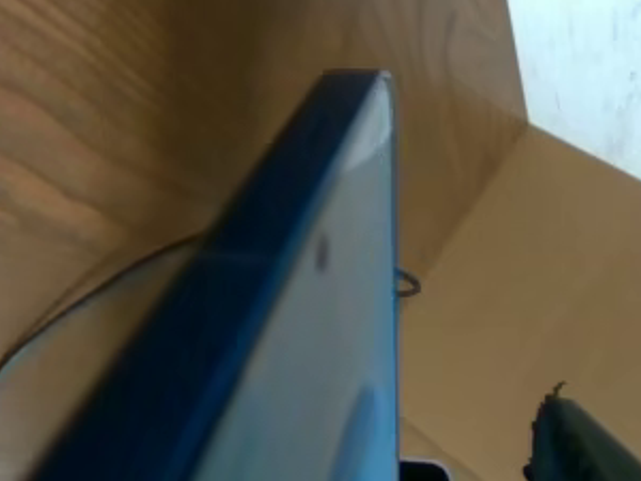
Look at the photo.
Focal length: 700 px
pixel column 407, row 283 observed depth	88.6 centimetres
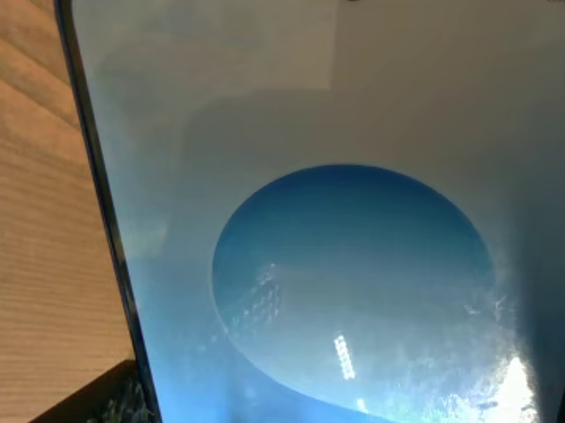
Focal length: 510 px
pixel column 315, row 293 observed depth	7.7 centimetres
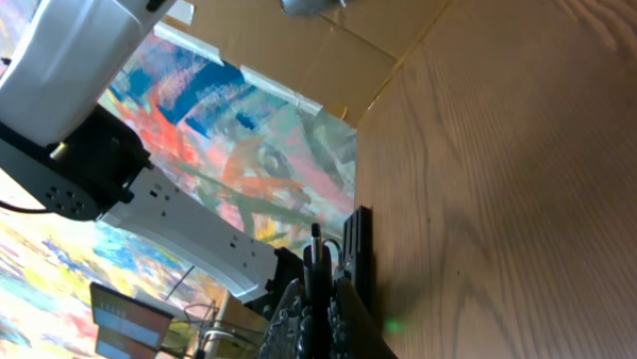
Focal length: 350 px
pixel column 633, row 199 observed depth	25.0 centimetres
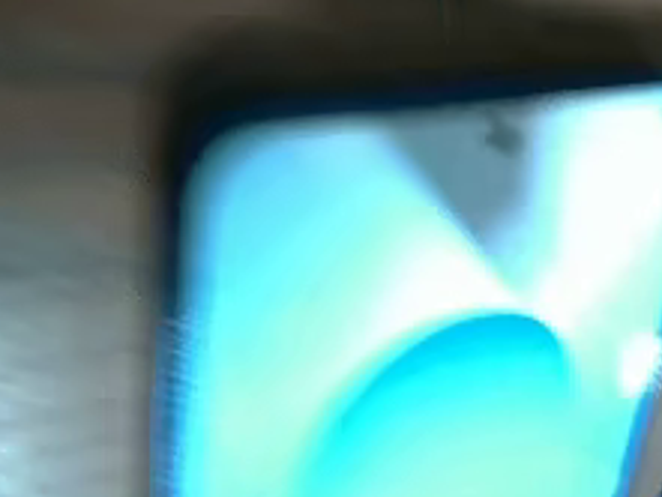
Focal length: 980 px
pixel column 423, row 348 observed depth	11.7 centimetres
